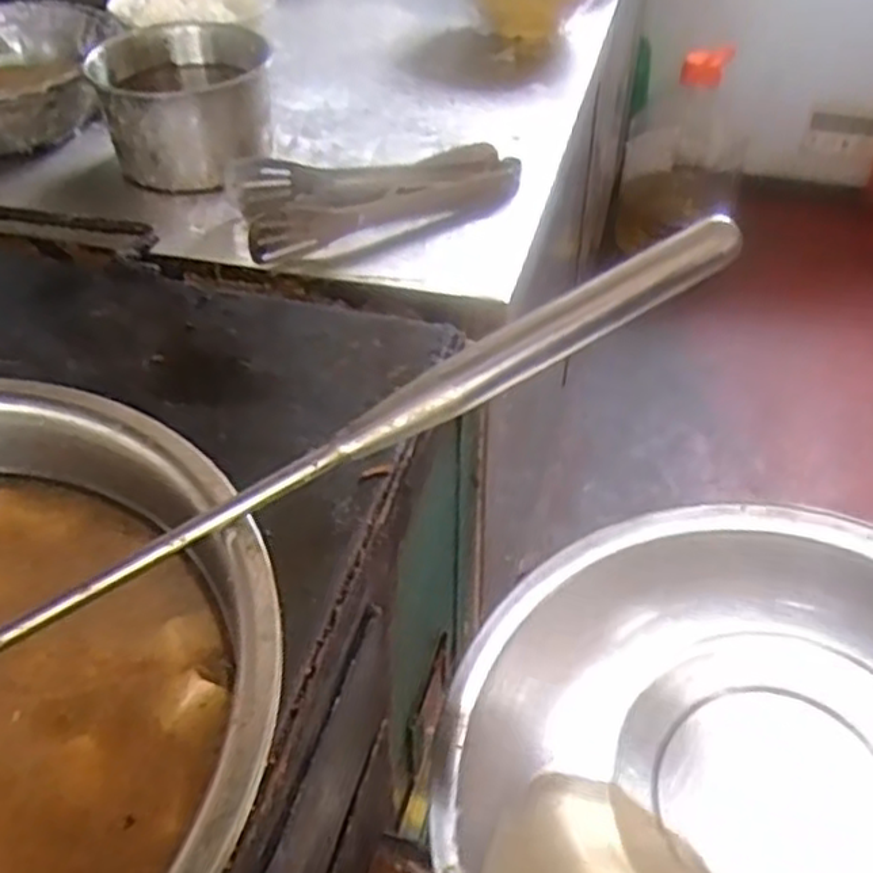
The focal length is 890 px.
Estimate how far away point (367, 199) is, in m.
0.685
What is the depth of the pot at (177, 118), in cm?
73.9
